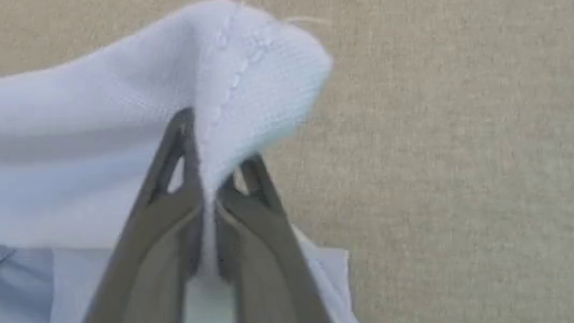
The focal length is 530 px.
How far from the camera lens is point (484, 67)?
0.307 m

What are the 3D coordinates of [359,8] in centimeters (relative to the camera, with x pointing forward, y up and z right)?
(34.2, 9.8, 4.7)

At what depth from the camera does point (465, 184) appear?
0.942 feet

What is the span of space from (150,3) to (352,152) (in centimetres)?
20.4

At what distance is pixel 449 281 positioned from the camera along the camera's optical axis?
27.4cm

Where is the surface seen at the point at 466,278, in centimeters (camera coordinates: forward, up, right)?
(27.3, -5.2, 8.0)

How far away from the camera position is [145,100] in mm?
123

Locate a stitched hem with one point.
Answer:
(244, 68)

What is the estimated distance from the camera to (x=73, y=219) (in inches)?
6.12

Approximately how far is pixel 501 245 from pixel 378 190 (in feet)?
0.195

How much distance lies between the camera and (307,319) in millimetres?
68

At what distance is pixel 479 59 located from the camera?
309 mm

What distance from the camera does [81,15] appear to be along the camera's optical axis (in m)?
0.412
